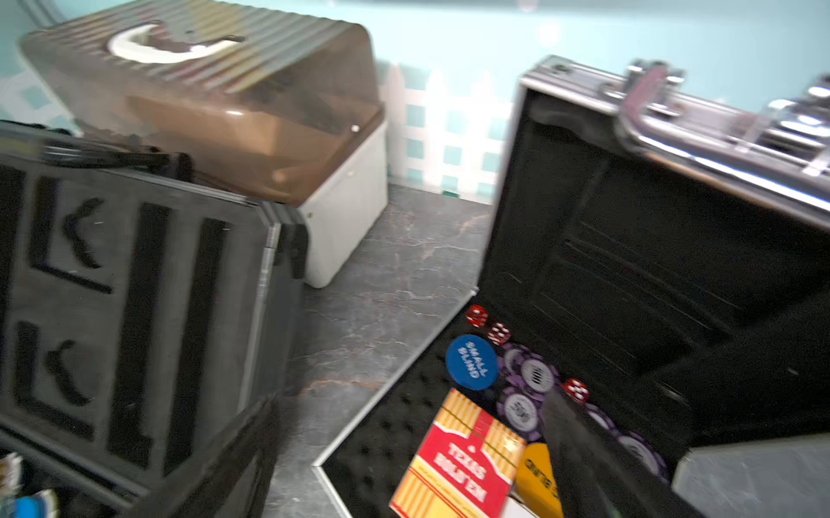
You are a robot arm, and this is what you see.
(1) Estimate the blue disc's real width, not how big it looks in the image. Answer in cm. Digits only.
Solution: 5.0
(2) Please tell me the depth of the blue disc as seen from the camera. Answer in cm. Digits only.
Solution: 28.0
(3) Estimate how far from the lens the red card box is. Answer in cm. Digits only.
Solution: 22.1
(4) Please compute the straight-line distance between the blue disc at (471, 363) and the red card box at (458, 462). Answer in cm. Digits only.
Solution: 8.0
